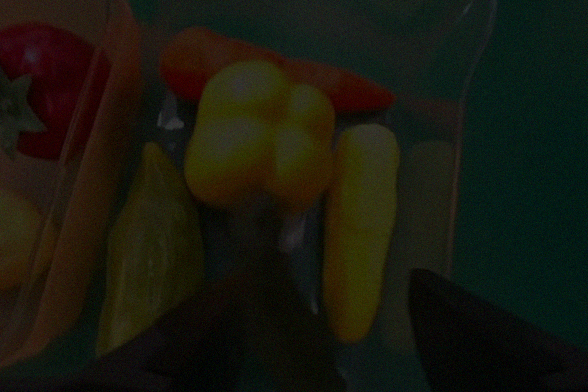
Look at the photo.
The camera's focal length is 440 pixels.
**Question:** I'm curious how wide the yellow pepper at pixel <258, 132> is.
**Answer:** around 2.5 inches

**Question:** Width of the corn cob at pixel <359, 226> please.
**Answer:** around 1.4 inches

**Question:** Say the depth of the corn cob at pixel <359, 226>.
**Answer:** around 9.1 inches

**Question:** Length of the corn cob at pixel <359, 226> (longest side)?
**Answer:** around 4.8 inches

